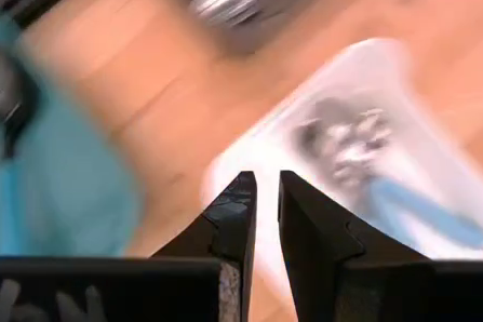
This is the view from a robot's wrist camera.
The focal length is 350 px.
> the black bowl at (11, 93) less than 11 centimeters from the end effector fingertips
No
